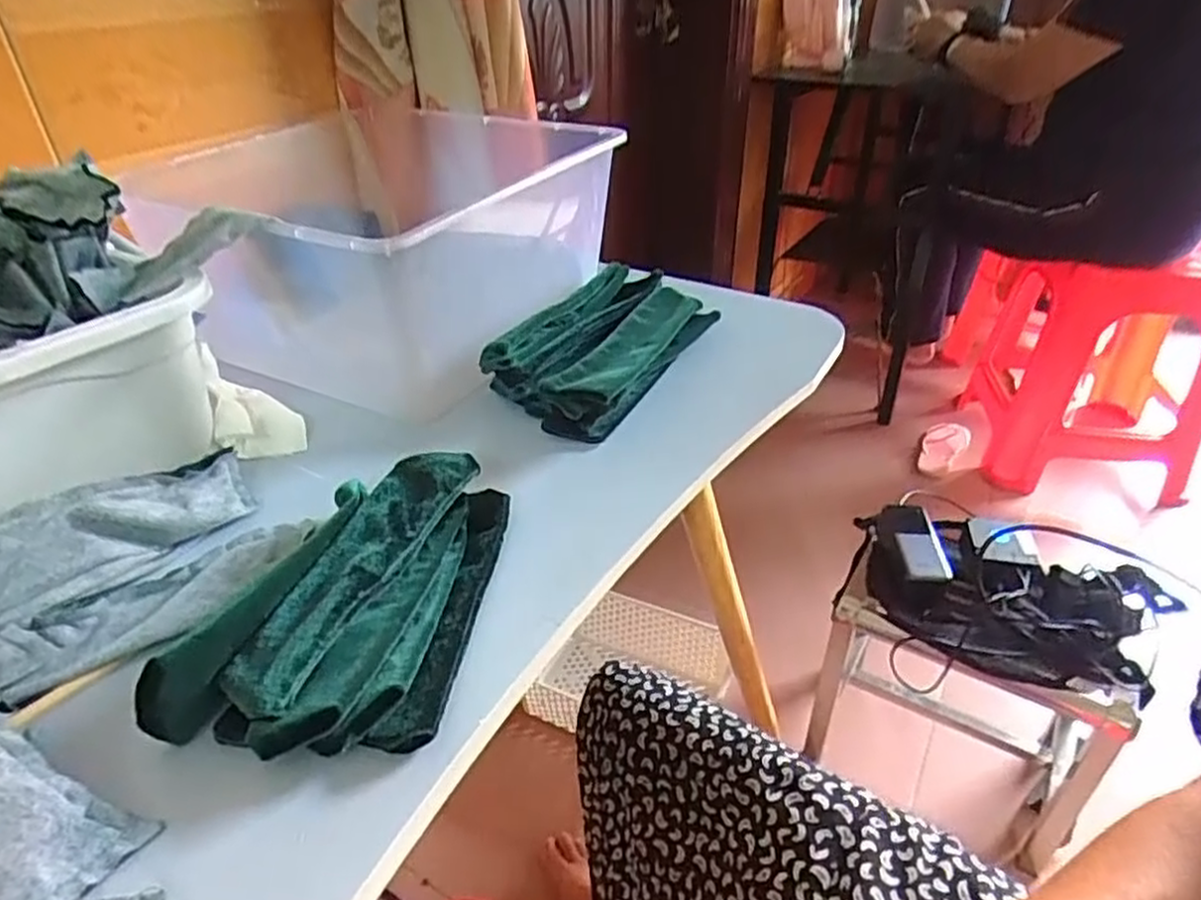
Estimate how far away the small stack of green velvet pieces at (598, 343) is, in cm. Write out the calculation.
Opposite edges: (660, 272), (528, 414)
Real span ≈ 15.2 cm
Span in pixels = √((660 - 528)² + (414 - 272)²) = 194 px
Focal length ≈ 740 px
Distance from the camera = focal length · real span / span in pixels = 740 · 15.2 / 194 = 58.0 cm
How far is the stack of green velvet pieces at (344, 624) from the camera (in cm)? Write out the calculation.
Opposite edges: (158, 740), (470, 454)
Real span ≈ 20.4 cm
Span in pixels = √((470 - 158)² + (740 - 454)²) = 423 px
Distance from the camera = focal length · real span / span in pixels = 740 · 20.4 / 423 = 35.7 cm
